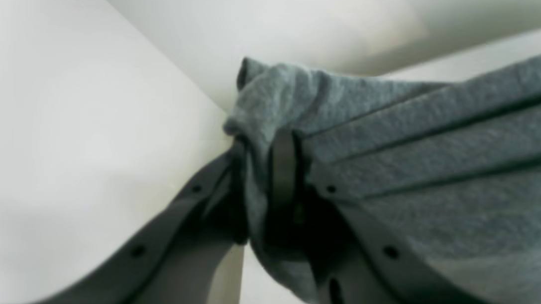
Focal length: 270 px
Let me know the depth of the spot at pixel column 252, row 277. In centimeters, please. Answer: 52.3 cm
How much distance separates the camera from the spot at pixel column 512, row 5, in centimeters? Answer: 48.8 cm
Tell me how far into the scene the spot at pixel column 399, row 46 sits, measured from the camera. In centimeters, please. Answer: 58.6 cm
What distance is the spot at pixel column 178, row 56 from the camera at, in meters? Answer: 0.642 m
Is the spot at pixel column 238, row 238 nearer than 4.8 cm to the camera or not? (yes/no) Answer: no
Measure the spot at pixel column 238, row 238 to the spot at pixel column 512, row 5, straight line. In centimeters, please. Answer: 65.7 cm
